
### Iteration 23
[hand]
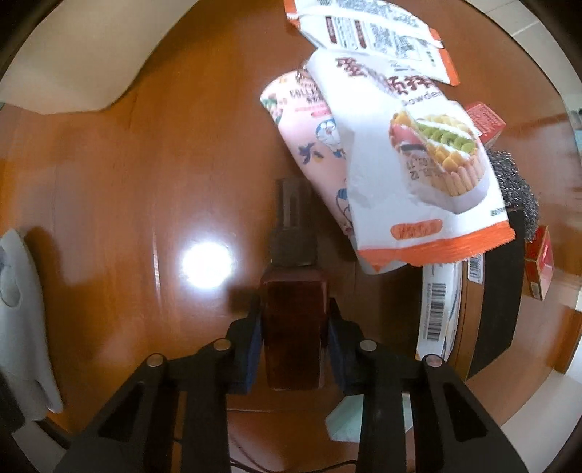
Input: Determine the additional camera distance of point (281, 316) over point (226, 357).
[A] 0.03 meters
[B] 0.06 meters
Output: A

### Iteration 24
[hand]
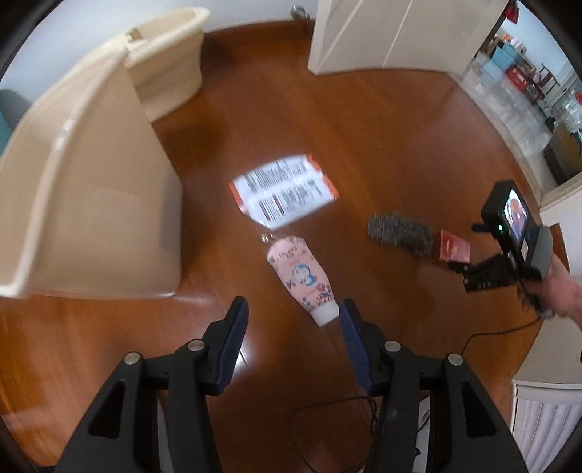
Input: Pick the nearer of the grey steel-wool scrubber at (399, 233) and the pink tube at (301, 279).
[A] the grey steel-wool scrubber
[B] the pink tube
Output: B
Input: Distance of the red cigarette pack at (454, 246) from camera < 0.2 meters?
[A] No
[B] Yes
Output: A
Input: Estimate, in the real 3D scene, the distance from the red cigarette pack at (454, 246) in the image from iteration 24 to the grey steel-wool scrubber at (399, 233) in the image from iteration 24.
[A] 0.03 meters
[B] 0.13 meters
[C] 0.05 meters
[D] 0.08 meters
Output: B
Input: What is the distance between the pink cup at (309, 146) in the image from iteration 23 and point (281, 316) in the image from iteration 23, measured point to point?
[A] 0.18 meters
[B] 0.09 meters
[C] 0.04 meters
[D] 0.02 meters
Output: B
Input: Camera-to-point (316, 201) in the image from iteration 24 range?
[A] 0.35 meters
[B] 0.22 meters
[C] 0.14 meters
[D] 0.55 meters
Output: A
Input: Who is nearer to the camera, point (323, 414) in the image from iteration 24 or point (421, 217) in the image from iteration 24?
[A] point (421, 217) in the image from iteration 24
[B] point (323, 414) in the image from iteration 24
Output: B
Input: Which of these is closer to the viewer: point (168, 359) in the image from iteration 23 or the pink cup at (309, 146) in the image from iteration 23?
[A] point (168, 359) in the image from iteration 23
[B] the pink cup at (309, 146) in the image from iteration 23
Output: B
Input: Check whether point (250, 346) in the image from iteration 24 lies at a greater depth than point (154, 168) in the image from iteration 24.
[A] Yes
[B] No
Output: A
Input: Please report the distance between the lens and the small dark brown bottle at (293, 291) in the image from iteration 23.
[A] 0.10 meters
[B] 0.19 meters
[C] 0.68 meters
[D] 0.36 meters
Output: A
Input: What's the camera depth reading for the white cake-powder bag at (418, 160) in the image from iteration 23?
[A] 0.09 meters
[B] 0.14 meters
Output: A
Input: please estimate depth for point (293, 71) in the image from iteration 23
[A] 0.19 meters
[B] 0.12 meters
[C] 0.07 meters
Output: B
